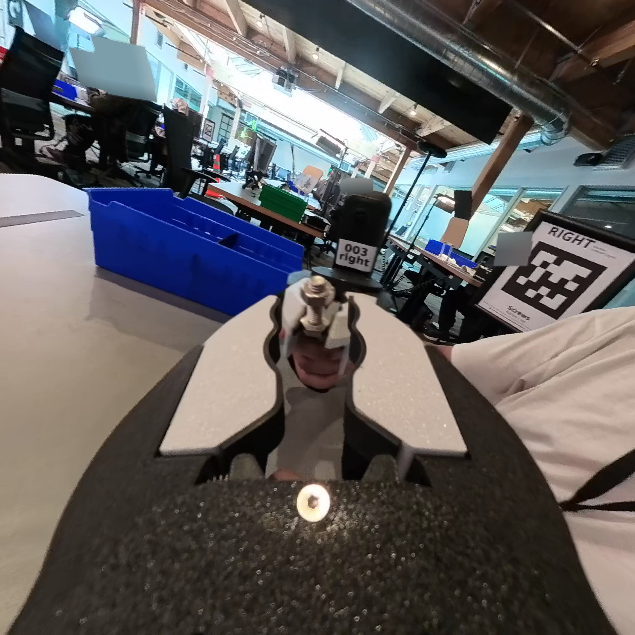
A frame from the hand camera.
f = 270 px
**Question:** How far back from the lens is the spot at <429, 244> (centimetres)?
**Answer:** 289.0cm.

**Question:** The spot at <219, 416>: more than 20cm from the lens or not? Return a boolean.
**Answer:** False

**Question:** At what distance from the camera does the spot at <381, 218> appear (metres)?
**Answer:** 0.248m.

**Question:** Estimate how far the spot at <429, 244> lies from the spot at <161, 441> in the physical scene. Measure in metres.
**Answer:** 3.200m.

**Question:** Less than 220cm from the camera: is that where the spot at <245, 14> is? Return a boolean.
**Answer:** False

